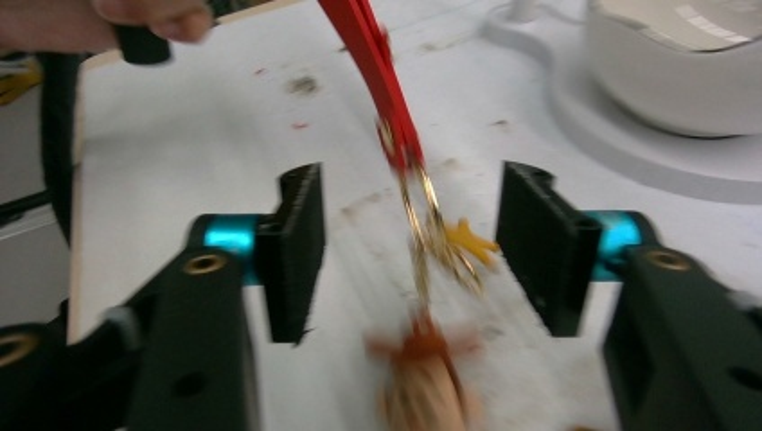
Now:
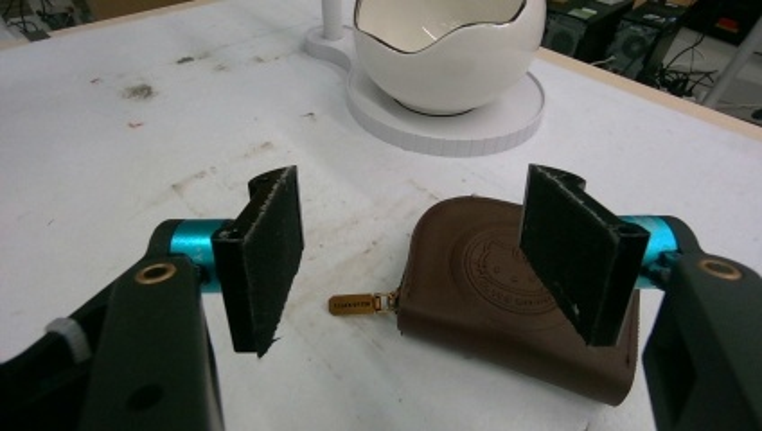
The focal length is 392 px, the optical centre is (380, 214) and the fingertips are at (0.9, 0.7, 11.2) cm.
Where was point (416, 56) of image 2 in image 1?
[699, 56]
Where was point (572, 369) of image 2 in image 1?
out of view
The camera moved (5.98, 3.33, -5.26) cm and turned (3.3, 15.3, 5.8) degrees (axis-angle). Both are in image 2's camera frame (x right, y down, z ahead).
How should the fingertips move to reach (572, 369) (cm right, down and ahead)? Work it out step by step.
Same point in image 1: out of view, so can't triangulate
Estimated depth ≈ 15.6 cm
Right of the camera = (x - centre x) * depth / focal length = (572 - 380) * 15.6 / 392 = 7.6 cm
Down from the camera = (y - centre y) * depth / focal length = (369 - 214) * 15.6 / 392 = 6.2 cm
From the fingertips = (right, down, depth) - fingertips = (7.6, 6.2, 15.6) - (0.9, 0.7, 11.2) = (6.7, 5.5, 4.4) cm
Would closing now pinch that exact spot? no
